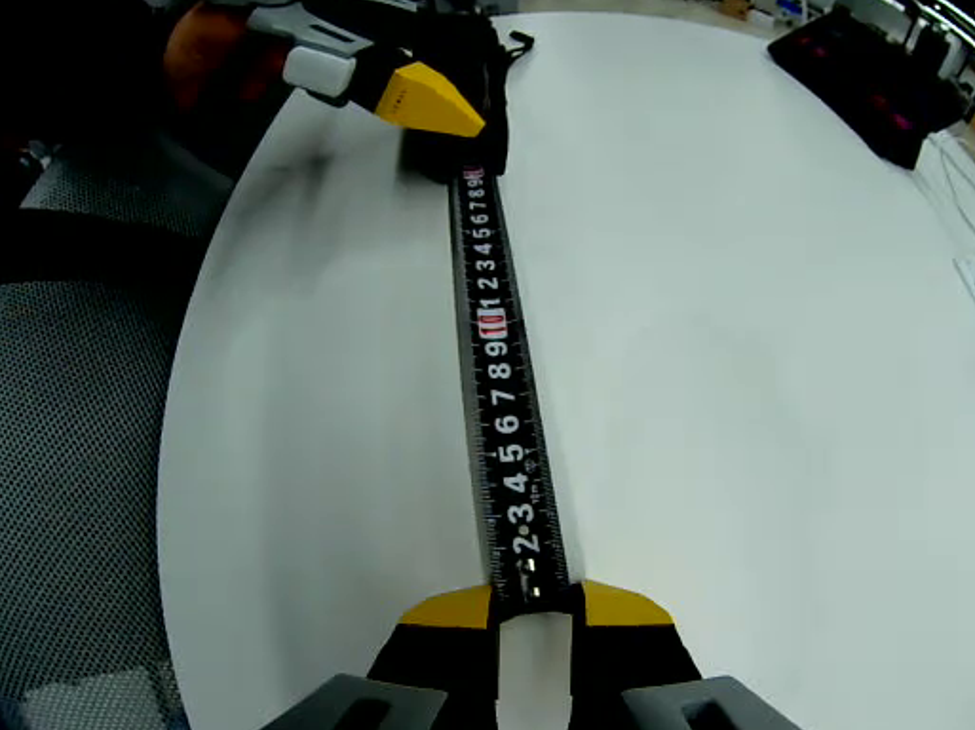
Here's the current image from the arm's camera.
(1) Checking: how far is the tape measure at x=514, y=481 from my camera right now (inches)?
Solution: Roughly 4.6 in.
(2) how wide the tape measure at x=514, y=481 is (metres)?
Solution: About 0.023 m.
